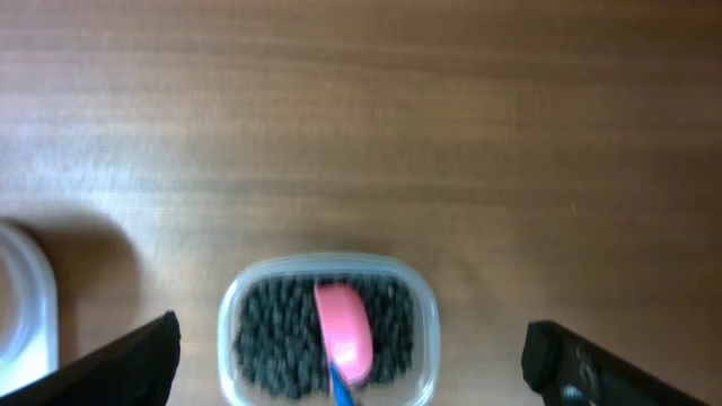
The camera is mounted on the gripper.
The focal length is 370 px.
The left/right gap between the gripper fingers and the pink scoop at pixel (342, 310) measures 1.2 cm to the left.
The approach-axis offset between the TCP and the pink scoop at pixel (342, 310) is 13.7 cm.
